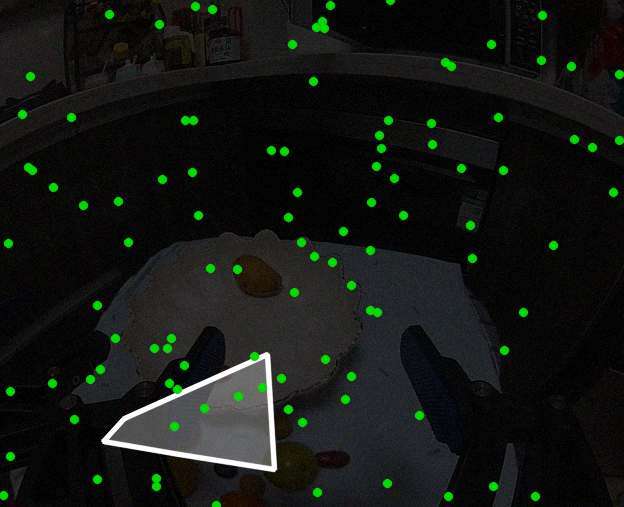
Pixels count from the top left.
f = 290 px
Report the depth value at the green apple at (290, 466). Roughly 188 millimeters.
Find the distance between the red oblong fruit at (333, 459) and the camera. Looks like 215 millimeters.
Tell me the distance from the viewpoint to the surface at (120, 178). 494 millimeters, roughly.
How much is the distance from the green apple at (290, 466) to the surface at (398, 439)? About 114 millimeters apart.
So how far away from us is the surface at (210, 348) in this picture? The surface at (210, 348) sits about 99 millimeters away.
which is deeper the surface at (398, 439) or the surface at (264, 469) Farther: the surface at (398, 439)
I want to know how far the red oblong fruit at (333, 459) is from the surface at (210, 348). roughly 198 millimeters
